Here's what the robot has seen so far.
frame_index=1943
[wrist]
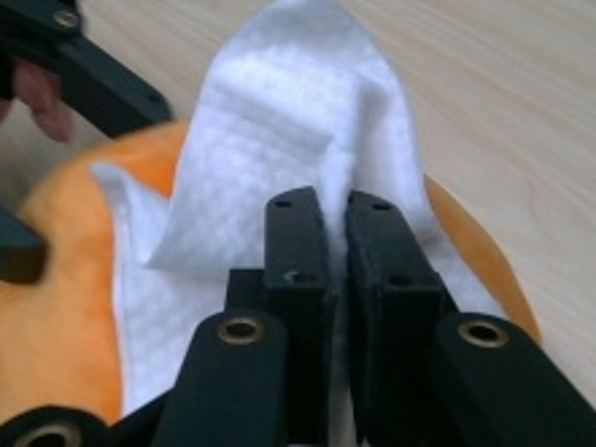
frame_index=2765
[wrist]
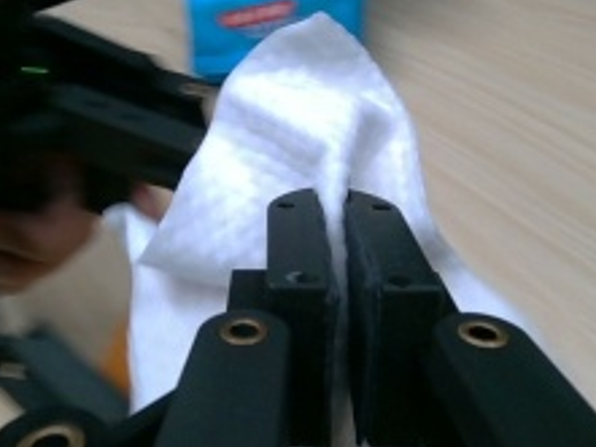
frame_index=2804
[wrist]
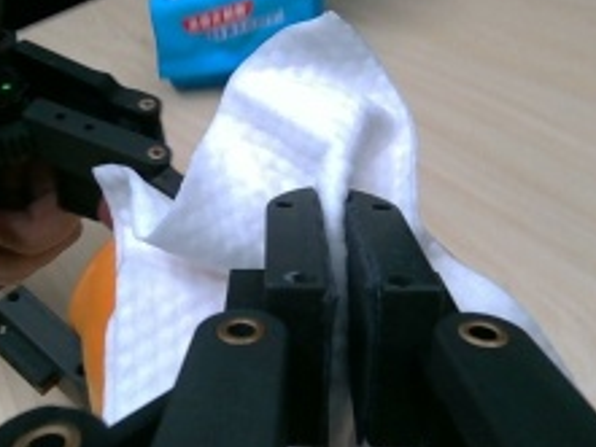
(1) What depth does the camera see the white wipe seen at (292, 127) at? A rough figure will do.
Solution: 14 centimeters
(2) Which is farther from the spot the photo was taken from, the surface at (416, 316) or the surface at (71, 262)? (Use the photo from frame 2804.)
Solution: the surface at (71, 262)
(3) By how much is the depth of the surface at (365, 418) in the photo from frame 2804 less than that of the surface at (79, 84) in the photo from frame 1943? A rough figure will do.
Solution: 8 centimeters
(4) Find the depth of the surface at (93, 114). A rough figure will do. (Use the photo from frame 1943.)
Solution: 17 centimeters
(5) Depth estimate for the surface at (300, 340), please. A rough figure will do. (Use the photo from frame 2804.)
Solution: 8 centimeters
